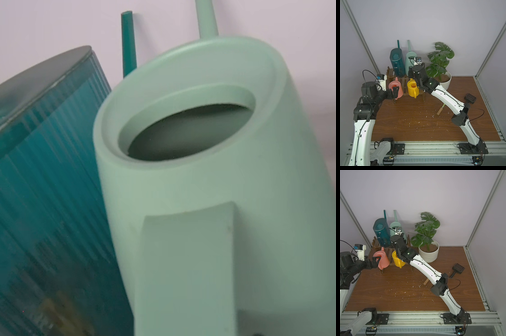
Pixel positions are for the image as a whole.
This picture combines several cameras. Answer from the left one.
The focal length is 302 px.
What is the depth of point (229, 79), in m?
0.117
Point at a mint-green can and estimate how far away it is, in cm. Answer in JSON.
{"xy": [218, 200], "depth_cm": 9.0}
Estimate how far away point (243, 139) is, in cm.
8.7
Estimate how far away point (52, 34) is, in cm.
38.9
